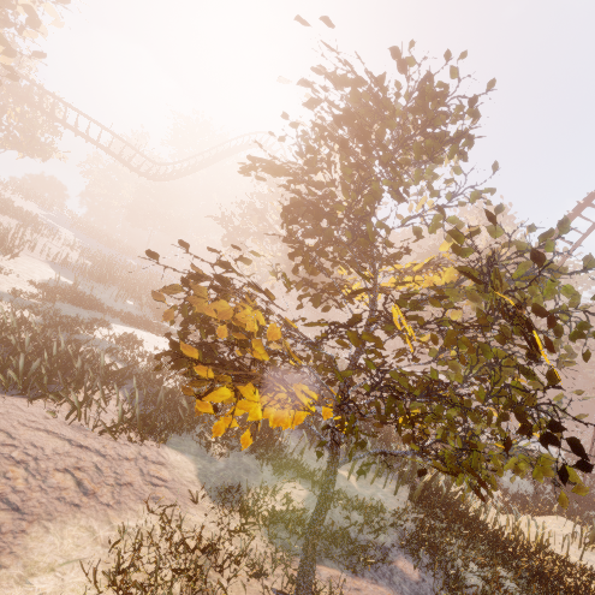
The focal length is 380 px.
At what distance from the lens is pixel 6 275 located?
1804cm

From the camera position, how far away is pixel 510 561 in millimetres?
10857

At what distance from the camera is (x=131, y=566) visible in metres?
5.07

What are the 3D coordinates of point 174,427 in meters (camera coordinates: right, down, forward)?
(-3.27, 3.44, 9.80)

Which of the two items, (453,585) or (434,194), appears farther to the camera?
(453,585)

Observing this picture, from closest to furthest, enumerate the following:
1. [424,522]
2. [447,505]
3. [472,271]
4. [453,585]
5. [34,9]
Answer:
[472,271]
[453,585]
[424,522]
[447,505]
[34,9]

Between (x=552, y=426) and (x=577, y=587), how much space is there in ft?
36.4

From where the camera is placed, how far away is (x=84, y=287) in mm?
22486

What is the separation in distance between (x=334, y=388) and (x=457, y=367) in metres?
25.2

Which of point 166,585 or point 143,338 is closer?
point 166,585

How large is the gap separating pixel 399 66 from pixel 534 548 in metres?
14.5

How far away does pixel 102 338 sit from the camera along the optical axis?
15.3 meters

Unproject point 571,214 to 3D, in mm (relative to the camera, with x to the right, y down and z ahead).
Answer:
(18685, -5604, 28128)

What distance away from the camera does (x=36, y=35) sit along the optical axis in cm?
1499

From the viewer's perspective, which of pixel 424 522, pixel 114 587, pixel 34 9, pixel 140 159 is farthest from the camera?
pixel 140 159

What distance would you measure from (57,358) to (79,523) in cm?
664

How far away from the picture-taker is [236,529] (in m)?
6.94

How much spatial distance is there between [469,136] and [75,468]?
814cm

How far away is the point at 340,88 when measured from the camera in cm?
566

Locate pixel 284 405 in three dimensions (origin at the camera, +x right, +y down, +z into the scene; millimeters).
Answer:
(-148, 1105, 3851)

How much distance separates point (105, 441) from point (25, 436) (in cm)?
155

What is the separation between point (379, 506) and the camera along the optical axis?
32.1ft

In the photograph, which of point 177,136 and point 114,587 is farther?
point 177,136
